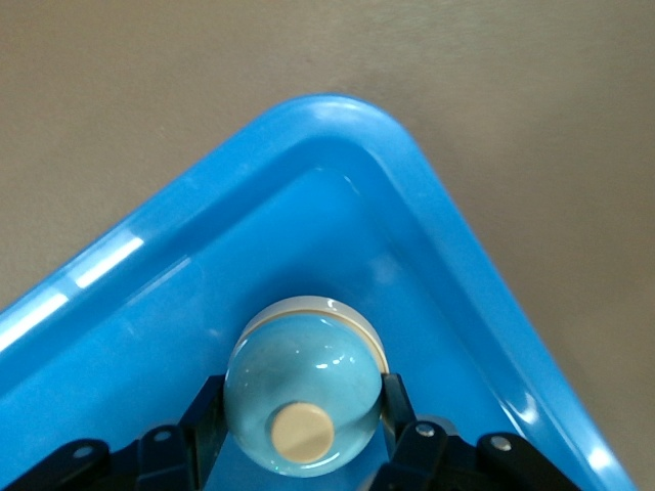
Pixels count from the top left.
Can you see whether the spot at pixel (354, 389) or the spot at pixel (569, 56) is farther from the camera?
the spot at pixel (569, 56)
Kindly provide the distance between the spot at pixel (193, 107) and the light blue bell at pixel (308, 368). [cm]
11.0 centimetres
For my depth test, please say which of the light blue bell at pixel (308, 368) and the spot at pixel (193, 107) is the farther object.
the spot at pixel (193, 107)
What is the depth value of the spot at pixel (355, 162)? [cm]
14.5 centimetres
